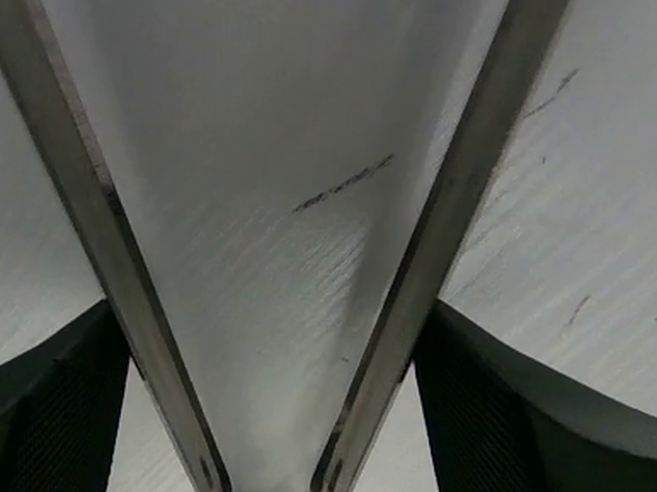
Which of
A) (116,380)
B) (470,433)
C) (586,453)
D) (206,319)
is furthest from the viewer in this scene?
(206,319)

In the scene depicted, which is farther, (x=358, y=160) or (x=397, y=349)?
(x=397, y=349)

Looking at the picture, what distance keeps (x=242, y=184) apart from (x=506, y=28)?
0.060 metres

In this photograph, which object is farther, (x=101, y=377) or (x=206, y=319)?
(x=206, y=319)

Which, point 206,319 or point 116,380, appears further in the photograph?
point 206,319

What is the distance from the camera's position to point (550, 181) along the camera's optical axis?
5.66 inches

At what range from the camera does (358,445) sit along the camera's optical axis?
0.177 metres

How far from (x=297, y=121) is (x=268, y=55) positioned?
1.4 cm

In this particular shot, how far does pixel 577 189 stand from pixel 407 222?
3.7 centimetres

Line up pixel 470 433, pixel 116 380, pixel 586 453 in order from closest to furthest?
1. pixel 586 453
2. pixel 470 433
3. pixel 116 380

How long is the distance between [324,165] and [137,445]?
0.094 meters

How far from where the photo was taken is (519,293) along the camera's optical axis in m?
0.158

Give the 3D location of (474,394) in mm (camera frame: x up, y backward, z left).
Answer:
(-24, -110, -23)

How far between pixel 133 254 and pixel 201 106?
0.037 m

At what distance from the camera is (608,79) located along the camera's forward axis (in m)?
0.133

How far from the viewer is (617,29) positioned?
0.128m

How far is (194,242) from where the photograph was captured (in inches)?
5.74

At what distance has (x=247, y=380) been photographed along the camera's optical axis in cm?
16.7

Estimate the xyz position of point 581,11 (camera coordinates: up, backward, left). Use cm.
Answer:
(4.4, -12.6, -4.7)

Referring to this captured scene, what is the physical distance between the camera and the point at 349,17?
0.407 ft

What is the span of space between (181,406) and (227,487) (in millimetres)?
35

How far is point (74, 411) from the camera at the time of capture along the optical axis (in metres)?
0.106

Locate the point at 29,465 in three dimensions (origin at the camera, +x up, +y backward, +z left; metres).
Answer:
(-0.030, -0.087, 0.040)
